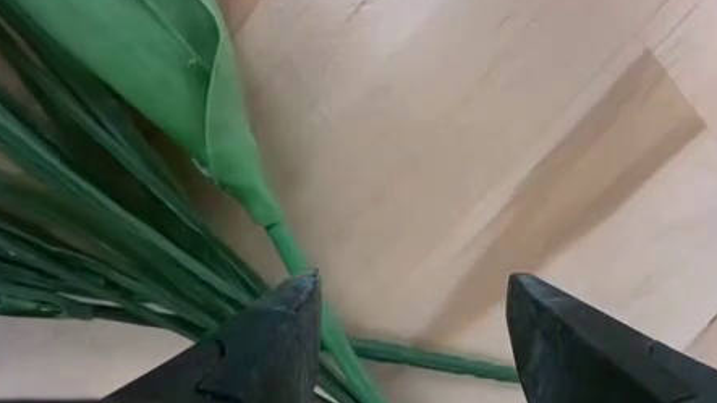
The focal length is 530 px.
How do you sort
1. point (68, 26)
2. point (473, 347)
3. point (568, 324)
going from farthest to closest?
1. point (473, 347)
2. point (68, 26)
3. point (568, 324)

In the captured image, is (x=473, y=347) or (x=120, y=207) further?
(x=473, y=347)

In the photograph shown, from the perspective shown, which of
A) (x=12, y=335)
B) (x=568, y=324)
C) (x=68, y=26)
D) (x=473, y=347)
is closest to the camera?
(x=568, y=324)

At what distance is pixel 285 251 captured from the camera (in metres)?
0.122

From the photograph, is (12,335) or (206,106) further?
(12,335)

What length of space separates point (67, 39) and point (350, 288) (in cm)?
8.5

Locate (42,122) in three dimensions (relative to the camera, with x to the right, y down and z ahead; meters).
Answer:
(-0.067, -0.017, 0.113)

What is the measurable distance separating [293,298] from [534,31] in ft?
0.311

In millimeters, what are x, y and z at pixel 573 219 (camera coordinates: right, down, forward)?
(62, 5, 148)

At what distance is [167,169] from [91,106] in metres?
0.020

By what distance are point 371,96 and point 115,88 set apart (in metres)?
0.058

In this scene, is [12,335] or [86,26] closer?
[86,26]

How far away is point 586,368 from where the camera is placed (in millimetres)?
74

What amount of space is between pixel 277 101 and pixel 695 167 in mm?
123

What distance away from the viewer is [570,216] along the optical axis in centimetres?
14.8

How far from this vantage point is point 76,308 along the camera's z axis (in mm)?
116

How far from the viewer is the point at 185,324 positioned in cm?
12.4

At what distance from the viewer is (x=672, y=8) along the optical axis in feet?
0.463

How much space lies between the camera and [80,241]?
11.5cm

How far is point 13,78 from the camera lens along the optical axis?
0.111 m

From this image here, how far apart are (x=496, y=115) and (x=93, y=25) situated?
9.5 cm

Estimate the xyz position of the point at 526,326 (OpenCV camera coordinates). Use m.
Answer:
(0.031, 0.023, 0.094)

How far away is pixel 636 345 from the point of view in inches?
2.86
